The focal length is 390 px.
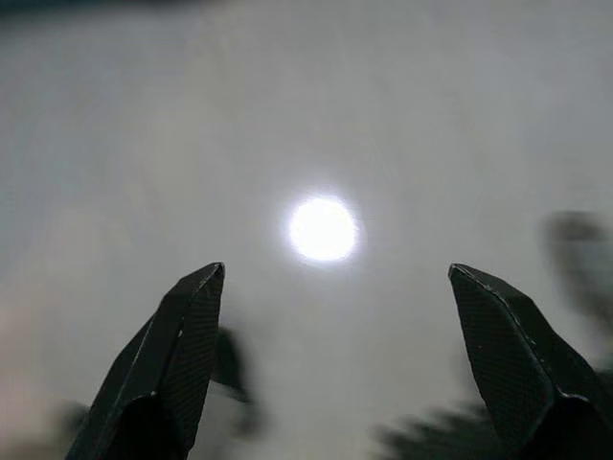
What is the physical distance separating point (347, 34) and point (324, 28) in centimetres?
5.2

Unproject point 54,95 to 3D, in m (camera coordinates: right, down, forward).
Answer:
(-0.542, -0.278, 0.832)

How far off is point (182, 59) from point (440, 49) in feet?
1.832

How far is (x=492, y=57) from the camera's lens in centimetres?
84.3

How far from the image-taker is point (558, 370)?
67 mm

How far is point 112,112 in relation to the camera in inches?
32.46

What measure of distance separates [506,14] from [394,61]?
280 mm

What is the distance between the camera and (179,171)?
2.644ft

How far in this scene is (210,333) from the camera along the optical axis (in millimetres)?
96

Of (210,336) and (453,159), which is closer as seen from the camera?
(210,336)

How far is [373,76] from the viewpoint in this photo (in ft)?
2.718

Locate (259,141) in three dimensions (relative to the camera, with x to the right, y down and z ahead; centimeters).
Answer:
(-9.8, -17.4, 80.8)

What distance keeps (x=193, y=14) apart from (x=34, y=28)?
343mm

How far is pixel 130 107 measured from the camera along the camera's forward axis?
82.4 cm

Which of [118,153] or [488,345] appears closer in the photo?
[488,345]

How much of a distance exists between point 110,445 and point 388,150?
788 millimetres

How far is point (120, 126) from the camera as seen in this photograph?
821mm

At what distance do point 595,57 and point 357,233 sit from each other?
66.8 centimetres

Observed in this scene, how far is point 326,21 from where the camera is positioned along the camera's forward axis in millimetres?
845

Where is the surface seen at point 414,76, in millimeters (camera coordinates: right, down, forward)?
(232, -319, 830)
